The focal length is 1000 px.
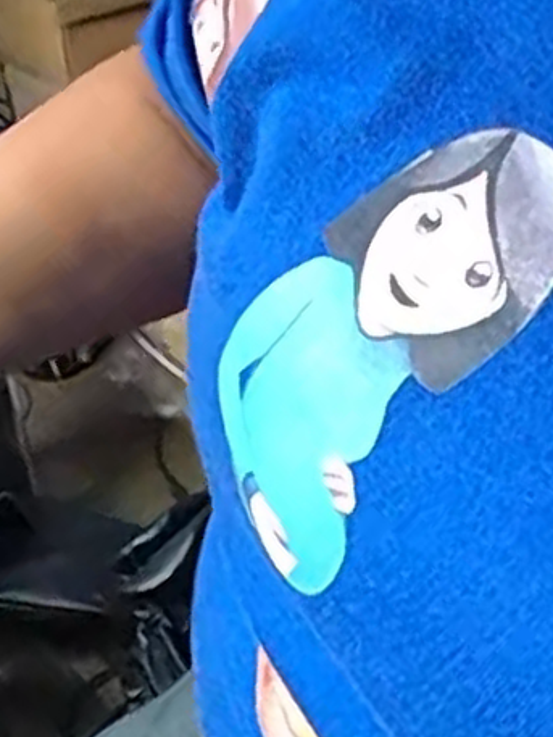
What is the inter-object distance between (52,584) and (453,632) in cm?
72.7

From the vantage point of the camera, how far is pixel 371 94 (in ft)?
0.624

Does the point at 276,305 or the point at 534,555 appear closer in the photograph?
the point at 534,555

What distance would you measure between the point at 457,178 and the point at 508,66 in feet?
0.073

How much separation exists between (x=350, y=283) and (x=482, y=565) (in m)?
0.055

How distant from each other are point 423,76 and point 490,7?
1.7 centimetres

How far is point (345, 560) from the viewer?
0.555 feet

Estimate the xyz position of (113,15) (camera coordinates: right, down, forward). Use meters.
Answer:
(-0.181, -0.392, 1.077)

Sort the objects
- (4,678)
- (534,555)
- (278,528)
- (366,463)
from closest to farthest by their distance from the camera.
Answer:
(534,555) < (366,463) < (278,528) < (4,678)

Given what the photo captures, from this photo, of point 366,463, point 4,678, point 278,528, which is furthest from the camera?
point 4,678

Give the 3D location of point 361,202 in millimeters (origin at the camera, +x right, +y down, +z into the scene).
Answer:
(16, -31, 185)

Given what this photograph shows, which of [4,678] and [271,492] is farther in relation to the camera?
[4,678]

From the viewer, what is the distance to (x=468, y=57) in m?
0.181

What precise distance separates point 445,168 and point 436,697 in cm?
8.8

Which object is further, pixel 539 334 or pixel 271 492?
pixel 271 492

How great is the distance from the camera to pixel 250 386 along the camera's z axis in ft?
0.629

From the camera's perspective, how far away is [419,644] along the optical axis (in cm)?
15.7

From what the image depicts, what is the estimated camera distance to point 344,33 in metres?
0.196

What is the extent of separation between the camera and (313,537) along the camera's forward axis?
0.176 m

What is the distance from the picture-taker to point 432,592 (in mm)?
154

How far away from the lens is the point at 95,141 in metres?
0.385

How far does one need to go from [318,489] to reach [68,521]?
76.2 centimetres

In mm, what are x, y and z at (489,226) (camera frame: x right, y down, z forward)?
(36, -24, 169)
